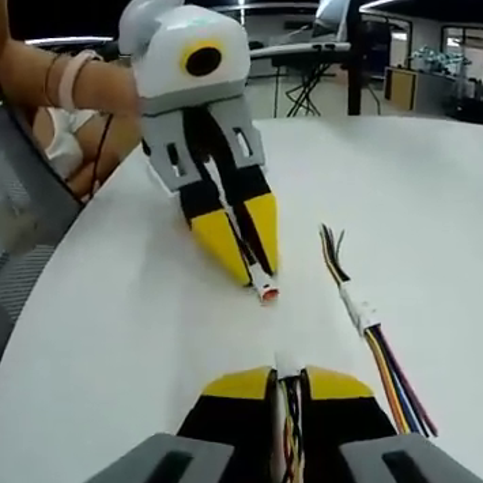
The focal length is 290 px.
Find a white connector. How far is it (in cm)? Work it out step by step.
Position in the image: (264, 286)
Endpoints: (252, 264), (273, 301)
Apparent span = √((273 − 252)² + (301 − 264)²) = 43 px
True span ≈ 2.7 cm
Depth = focal length × true span ÷ apparent span = 290 × 2.7 ÷ 43 = 18.2 cm
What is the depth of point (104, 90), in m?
0.192
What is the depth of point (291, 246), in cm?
20.6
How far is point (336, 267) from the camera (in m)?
0.183
